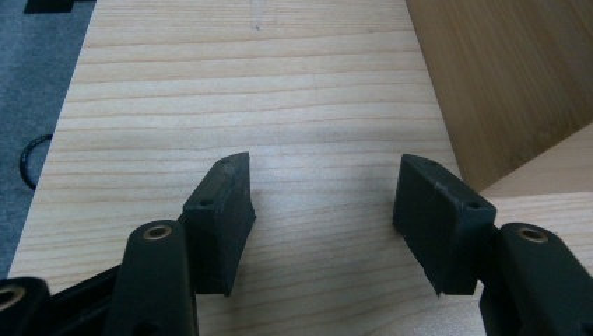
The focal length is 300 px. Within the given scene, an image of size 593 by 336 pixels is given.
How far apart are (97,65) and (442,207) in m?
0.150

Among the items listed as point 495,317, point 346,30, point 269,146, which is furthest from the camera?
point 346,30

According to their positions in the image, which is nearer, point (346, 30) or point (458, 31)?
point (458, 31)

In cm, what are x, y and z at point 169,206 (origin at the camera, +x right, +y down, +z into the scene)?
(-4.5, 1.4, 10.9)

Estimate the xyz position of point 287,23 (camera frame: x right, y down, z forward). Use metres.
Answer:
(-0.004, -0.070, 0.146)

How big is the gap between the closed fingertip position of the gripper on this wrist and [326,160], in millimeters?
11

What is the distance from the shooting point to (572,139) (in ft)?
0.236

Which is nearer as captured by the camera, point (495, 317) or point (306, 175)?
point (495, 317)

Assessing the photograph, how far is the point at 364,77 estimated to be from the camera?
0.436 ft

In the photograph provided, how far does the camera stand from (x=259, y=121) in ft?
0.405

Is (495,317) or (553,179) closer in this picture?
(495,317)

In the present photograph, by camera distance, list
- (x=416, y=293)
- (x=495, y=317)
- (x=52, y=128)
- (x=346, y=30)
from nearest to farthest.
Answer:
(x=495, y=317) < (x=416, y=293) < (x=346, y=30) < (x=52, y=128)

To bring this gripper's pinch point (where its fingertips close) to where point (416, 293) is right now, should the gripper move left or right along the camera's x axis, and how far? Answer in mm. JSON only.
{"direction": "right", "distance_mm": 29}

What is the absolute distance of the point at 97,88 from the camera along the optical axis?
130 millimetres

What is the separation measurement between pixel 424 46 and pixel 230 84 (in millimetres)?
89

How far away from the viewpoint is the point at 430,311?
3.72 inches

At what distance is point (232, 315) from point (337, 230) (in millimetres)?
43

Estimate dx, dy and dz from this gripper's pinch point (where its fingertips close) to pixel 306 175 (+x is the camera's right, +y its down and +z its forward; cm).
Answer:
(-0.6, -0.5, 0.0)

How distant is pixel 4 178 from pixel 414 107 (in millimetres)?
1035

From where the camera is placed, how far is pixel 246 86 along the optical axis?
13.1 centimetres

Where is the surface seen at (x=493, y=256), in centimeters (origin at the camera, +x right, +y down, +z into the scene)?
(4.3, 1.9, 6.5)

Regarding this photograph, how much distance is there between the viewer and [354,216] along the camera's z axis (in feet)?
0.352

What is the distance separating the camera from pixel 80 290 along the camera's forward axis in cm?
6.2

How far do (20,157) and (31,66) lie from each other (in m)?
0.309

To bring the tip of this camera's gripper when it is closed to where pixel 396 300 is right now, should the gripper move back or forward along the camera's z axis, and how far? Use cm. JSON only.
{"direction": "back", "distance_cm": 1.8}

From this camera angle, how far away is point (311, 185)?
0.112m

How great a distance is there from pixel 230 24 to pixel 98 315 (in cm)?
13.1
